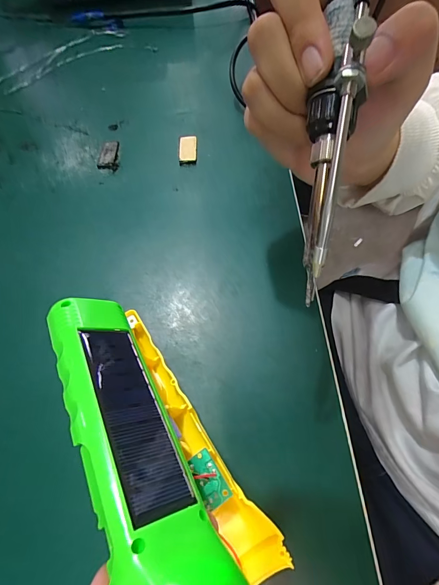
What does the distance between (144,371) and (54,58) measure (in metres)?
0.370

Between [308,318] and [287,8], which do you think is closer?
[287,8]

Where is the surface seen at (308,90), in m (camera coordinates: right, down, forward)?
(0.037, -0.083, 0.137)

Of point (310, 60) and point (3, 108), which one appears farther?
point (3, 108)

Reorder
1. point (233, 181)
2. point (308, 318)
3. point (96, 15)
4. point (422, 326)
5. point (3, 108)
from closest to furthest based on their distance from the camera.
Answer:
point (308, 318)
point (422, 326)
point (233, 181)
point (3, 108)
point (96, 15)

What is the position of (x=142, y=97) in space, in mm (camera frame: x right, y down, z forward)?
(-77, -197, 336)

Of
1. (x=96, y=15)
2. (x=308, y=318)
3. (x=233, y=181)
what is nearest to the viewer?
(x=308, y=318)

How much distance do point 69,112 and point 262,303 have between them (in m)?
0.272

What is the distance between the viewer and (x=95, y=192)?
0.943 ft

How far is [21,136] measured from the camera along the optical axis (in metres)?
0.315

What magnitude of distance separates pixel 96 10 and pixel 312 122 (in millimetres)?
384

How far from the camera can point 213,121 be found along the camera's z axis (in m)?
0.322

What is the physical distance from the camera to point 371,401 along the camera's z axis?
29.0 centimetres

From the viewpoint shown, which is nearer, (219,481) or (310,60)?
(310,60)

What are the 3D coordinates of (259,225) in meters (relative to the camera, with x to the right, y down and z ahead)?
(0.032, -0.054, 0.266)

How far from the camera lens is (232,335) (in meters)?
0.227

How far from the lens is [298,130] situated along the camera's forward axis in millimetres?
155

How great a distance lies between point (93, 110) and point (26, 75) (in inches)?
3.83

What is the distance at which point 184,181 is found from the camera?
29.0 centimetres

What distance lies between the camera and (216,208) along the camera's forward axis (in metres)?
0.275

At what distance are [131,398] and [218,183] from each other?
20.0cm

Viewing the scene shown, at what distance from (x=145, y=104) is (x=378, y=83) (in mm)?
264

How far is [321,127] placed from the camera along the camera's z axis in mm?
133
